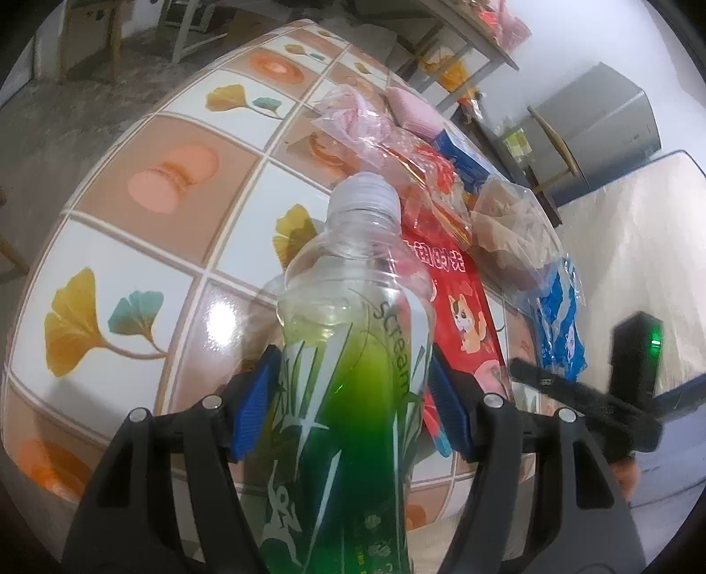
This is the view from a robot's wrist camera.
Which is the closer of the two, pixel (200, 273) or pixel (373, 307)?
Pixel (373, 307)
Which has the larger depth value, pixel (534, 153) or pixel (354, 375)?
Pixel (534, 153)
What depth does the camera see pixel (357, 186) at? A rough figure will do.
5 in
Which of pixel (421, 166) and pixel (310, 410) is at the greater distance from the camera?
Pixel (421, 166)
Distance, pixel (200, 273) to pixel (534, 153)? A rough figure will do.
83 in
